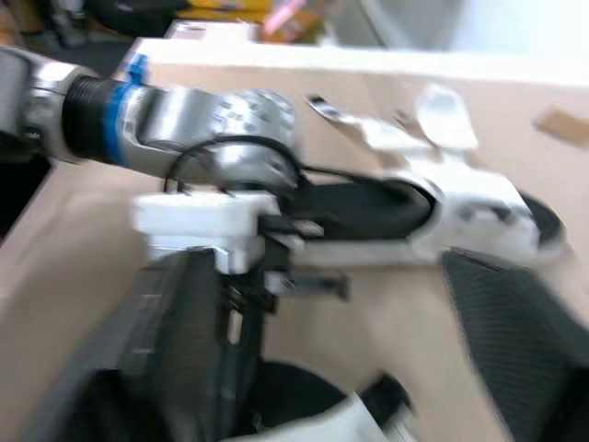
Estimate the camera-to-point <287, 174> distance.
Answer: Roughly 228 millimetres
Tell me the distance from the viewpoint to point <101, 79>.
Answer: Roughly 248 millimetres
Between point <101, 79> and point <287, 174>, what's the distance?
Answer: Roughly 149 millimetres
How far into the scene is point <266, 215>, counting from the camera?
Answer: Roughly 151 millimetres
